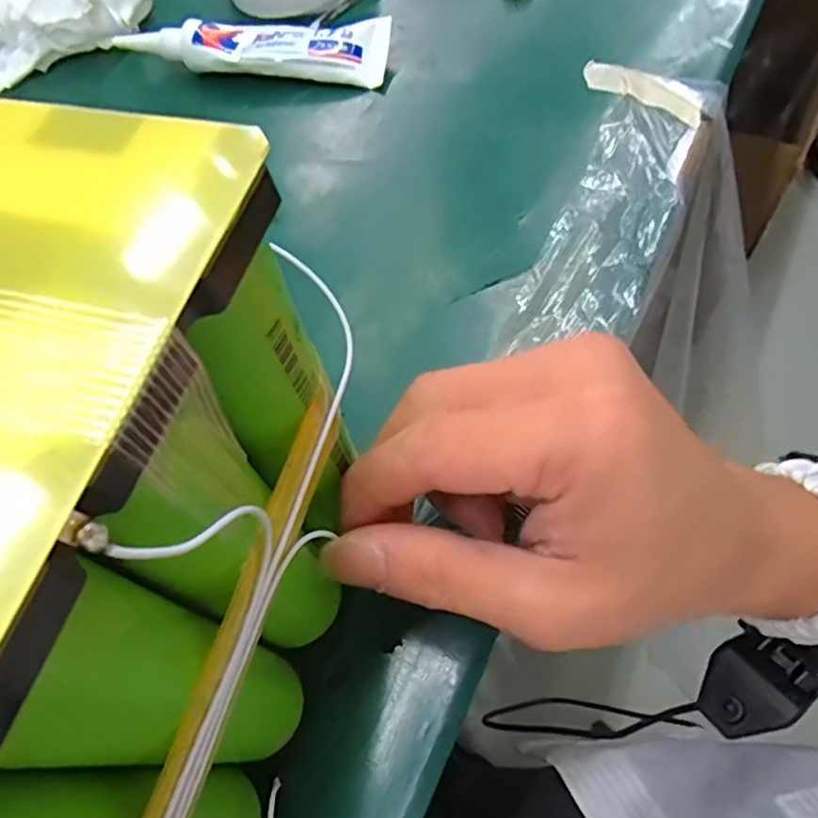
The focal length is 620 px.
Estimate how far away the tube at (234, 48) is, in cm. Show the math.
Endpoints: (111, 45), (390, 45)
Physical span ≈ 14.6 cm
Span in pixels = 390 - 111 = 279 px
Depth = focal length * physical span / span in pixels = 620 * 14.6 / 279 = 32.4 cm
